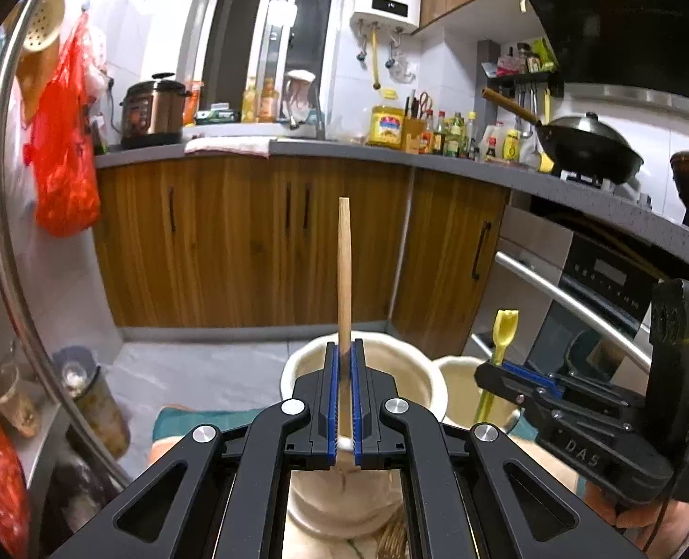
In this photo, of the point at x=324, y=272 and the wooden stick at x=345, y=271, the more distant one is the point at x=324, y=272.
The point at x=384, y=265 is at a depth of 111.4cm.
The camera's distance to the point at x=138, y=300 comes out to 91.7cm.
When the point at x=525, y=237 and the point at x=281, y=69 are compared by distance to the camera, the closer is the point at x=525, y=237.
The wooden stick at x=345, y=271 and the point at x=281, y=69 are 163.1cm apart.
From the lens, the point at x=410, y=210 is about 101.0cm away.
